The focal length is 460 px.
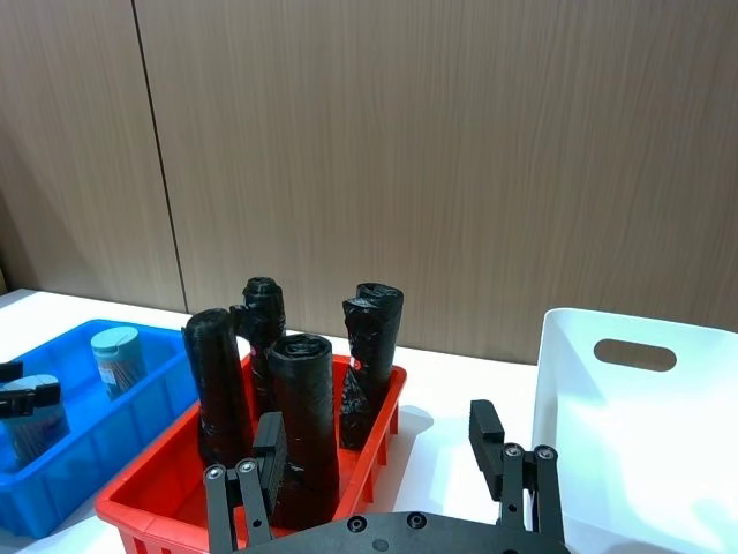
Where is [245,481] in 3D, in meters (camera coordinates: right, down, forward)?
(-0.035, 0.059, 0.131)

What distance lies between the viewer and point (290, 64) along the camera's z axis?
0.567 m

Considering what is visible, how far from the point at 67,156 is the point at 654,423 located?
897 mm

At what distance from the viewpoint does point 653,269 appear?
0.517m

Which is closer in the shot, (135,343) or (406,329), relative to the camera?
(135,343)

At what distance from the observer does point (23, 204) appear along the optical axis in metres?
0.790

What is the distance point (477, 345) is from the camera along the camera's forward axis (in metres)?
0.623

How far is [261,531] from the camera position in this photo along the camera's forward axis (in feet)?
0.381

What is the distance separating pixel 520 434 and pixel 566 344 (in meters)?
0.110

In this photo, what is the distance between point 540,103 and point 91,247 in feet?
2.416

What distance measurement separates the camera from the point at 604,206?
0.510 metres

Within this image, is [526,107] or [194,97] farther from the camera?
[194,97]

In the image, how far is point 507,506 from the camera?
12.5 cm

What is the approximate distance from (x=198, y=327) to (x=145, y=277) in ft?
1.533

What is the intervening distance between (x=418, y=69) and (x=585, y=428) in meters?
0.441

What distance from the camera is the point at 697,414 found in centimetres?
46.5

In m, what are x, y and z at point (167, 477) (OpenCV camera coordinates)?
(-0.167, 0.167, 0.377)

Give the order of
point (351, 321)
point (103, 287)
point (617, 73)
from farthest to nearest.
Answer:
point (103, 287) > point (617, 73) > point (351, 321)

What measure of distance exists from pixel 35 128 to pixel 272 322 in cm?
58.8

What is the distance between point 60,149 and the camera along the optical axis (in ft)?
2.371

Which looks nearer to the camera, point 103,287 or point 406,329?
point 406,329

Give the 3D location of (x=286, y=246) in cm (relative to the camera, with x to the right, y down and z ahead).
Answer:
(-11.7, -4.5, 66.1)

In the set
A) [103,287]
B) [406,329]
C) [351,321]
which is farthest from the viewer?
[103,287]
